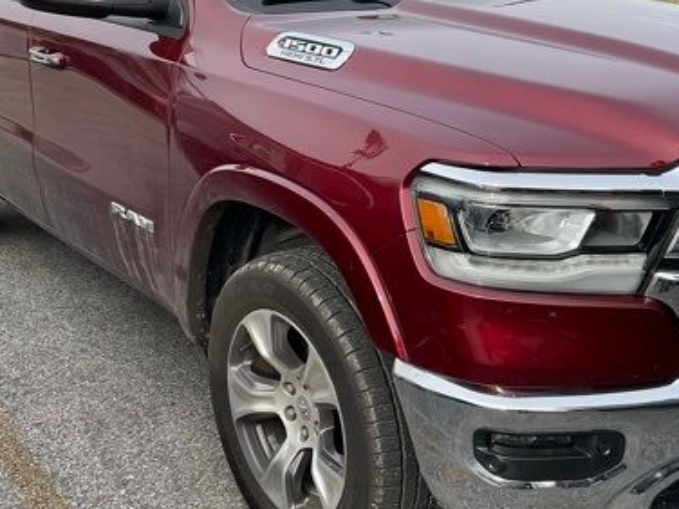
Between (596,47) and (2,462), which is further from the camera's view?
(2,462)

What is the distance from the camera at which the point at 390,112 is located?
7.46 feet

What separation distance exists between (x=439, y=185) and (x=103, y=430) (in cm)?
192

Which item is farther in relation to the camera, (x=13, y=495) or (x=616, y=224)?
(x=13, y=495)

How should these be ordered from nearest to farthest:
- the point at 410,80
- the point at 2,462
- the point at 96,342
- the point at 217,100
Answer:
1. the point at 410,80
2. the point at 217,100
3. the point at 2,462
4. the point at 96,342

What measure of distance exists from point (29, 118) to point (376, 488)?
7.67 feet

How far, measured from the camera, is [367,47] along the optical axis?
8.32 feet

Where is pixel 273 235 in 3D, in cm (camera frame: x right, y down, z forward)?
(-18, -5, 289)

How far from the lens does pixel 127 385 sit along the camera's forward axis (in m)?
3.89

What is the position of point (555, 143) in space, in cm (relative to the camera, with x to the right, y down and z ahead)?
(44, -23, 203)

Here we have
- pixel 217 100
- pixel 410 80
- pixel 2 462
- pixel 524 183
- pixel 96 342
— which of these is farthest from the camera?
pixel 96 342

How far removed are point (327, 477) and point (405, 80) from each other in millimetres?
1016

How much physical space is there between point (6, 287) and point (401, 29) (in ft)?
9.70

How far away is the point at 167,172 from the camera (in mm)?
3052

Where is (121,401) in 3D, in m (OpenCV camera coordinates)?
(-0.78, 0.53, 3.76)

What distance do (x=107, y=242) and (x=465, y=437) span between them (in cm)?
191

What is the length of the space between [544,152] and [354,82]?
59 cm

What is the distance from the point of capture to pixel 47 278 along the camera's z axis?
5106 millimetres

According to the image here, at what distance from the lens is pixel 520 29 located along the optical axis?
8.84 ft

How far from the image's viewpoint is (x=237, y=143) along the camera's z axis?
2.67 m

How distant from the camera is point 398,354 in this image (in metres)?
2.20

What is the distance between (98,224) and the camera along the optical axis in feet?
12.0

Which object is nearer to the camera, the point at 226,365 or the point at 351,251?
the point at 351,251
